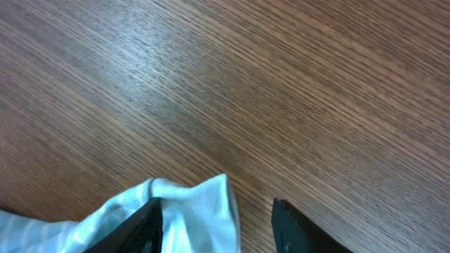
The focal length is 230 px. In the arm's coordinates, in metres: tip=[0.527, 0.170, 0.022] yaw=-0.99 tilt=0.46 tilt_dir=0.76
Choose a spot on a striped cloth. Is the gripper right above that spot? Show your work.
Striped cloth: at (200, 218)
Spot straight below the gripper: (227, 192)
Error right in the picture: about -0.014 m
Error up in the picture: about -0.015 m
Picture right, in the arm's axes = (cos(yaw), sin(yaw)) = (cos(-0.99), sin(-0.99)) = (0.549, -0.836)
Picture up, in the arm's axes = (-sin(yaw), cos(yaw)) = (0.836, 0.549)
Move = error right * picture right + error up * picture up = -0.014 * (0.549, -0.836) + (-0.015) * (0.836, 0.549) = (-0.020, 0.003) m
Target = tip + move = (0.527, 0.170) + (-0.020, 0.003) = (0.507, 0.173) m
Distance to move = sqrt((-0.020)^2 + 0.003^2) = 0.02022 m
Lined up (within 0.02 m)? 0.02022 >= 0.02, so no
